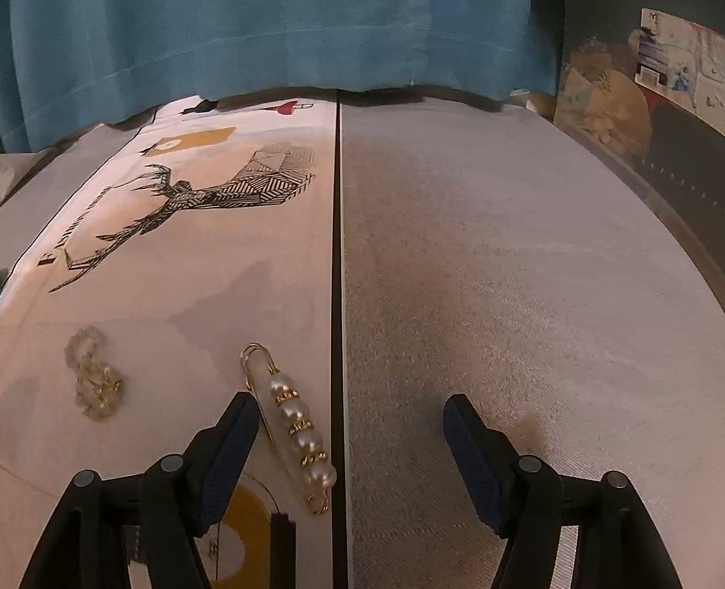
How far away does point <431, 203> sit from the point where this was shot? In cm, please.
22 cm or so.
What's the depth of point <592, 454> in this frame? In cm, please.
11 cm, roughly.
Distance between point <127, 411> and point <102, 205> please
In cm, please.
About 24 cm, straight-line.
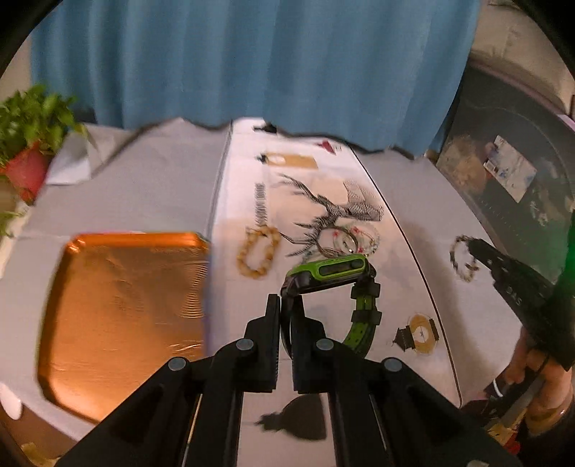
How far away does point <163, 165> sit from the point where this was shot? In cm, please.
39 cm or so.
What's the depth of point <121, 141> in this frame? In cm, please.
39 cm, roughly.
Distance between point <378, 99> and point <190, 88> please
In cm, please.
About 46 cm, straight-line.
